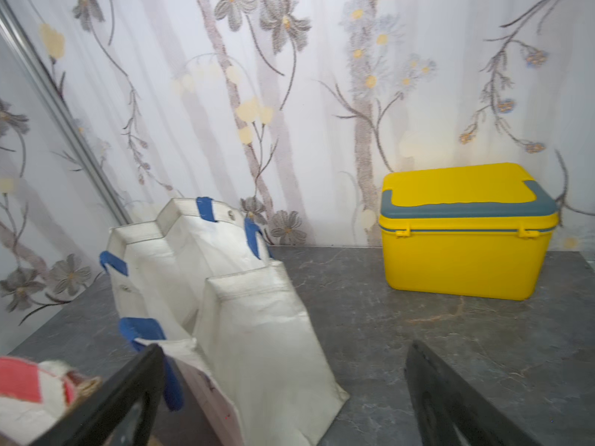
[request] Measure the straight-line distance from the yellow lidded box seen at (459, 251) to the canvas bag seen at (246, 309). Tell me briefly.
[reply] That's roughly 13.0 in.
[request] Need the farther of the canvas bag seen at (246, 309) and the yellow lidded box seen at (459, 251) from the camera. Tell me briefly.
[reply] The yellow lidded box is deeper.
[request] Checking: how far is point (403, 223) from point (459, 231)? Tell me briefly.
[reply] I'd say 2.9 in.
